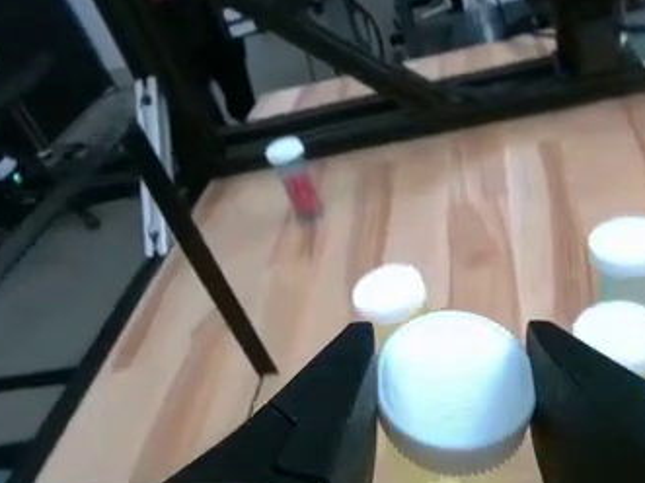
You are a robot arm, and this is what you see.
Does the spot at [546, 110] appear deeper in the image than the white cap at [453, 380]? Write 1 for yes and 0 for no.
1
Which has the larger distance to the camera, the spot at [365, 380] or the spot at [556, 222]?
The spot at [556, 222].
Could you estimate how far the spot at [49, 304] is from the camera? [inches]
89.3 inches.
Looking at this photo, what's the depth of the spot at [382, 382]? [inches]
3.9 inches.
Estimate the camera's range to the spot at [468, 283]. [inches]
14.9 inches.
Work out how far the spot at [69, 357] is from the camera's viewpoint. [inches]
77.9 inches.
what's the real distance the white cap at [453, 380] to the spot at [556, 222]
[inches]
12.9 inches.
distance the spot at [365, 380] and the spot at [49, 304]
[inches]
93.6 inches.
